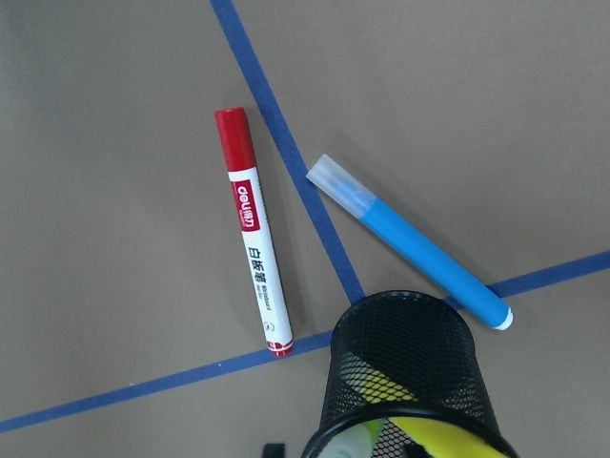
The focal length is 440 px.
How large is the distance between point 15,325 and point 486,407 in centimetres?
30.2

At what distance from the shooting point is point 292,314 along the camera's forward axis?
264mm

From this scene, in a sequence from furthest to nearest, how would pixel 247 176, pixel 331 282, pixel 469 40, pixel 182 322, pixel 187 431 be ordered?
pixel 187 431, pixel 182 322, pixel 331 282, pixel 247 176, pixel 469 40

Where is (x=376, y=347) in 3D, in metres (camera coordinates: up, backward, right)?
(-0.057, -0.207, 0.033)

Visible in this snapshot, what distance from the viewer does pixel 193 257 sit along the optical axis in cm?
26.2

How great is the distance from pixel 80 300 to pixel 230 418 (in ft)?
0.417

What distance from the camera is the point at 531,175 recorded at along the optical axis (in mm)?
214

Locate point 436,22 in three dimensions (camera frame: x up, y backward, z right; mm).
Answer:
(93, -199, 59)

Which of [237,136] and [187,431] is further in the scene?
[187,431]

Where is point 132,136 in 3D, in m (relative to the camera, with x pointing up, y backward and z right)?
(0.050, -0.242, -0.095)

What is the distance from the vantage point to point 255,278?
0.802 ft

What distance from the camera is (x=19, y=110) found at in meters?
0.248

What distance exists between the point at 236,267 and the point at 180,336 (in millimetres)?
66

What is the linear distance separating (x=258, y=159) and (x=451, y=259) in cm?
11.4

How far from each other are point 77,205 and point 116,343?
97 millimetres

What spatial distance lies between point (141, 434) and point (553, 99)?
0.336 m

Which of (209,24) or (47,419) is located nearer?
(209,24)

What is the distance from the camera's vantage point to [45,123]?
24.8cm

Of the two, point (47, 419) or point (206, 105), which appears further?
point (47, 419)

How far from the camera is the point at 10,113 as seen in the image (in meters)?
0.249

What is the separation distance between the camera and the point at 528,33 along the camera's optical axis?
19.4cm

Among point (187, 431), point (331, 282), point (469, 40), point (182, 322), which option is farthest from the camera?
point (187, 431)

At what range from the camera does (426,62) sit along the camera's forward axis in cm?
20.5
